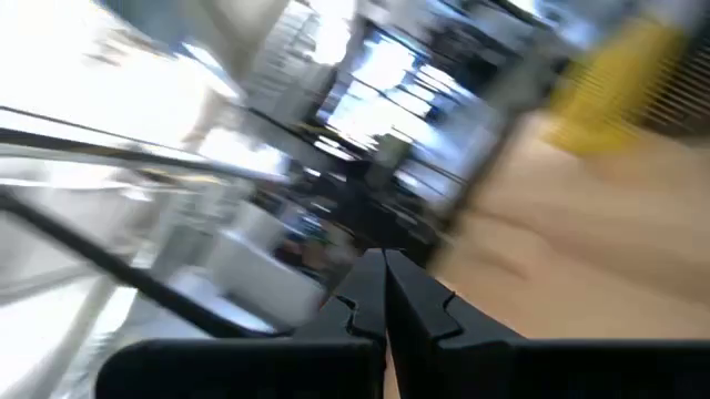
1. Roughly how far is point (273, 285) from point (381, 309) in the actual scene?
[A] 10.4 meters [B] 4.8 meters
[B] 4.8 meters
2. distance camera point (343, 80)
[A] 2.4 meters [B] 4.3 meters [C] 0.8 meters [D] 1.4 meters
[B] 4.3 meters
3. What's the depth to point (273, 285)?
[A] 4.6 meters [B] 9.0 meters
[A] 4.6 meters
